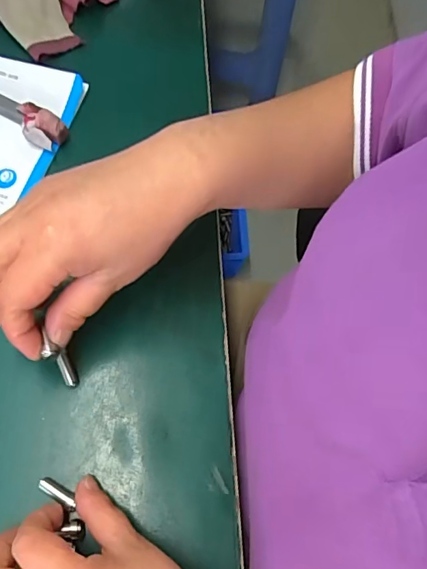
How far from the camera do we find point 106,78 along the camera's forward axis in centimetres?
39.7

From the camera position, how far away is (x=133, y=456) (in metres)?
0.271

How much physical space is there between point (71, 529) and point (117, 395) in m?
0.085

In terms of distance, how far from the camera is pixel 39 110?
1.153ft

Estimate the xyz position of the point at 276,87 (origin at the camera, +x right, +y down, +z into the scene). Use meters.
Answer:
(0.176, -0.587, 1.577)

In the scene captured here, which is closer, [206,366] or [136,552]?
[136,552]

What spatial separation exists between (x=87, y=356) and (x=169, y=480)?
0.313 ft

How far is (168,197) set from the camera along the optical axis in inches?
9.38

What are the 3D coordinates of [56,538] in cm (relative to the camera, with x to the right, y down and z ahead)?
(-7.7, 12.5, 20.5)

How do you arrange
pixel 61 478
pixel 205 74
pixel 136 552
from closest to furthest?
pixel 136 552 → pixel 61 478 → pixel 205 74

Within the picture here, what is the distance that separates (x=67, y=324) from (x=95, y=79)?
0.766 ft

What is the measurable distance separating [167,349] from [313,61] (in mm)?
1577

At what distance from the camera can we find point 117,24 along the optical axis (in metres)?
0.418

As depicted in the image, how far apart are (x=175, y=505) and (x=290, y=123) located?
23.7 centimetres

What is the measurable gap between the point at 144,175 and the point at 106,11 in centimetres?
25.6

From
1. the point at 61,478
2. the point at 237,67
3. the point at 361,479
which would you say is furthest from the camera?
the point at 237,67

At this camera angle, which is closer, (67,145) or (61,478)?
(61,478)

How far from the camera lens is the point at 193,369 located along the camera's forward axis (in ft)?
0.986

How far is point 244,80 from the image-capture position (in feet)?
4.852

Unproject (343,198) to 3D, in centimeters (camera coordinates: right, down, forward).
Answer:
(6.2, -4.0, 25.0)

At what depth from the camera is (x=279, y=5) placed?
4.375ft

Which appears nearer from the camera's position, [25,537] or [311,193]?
[25,537]

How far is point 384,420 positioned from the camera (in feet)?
0.664
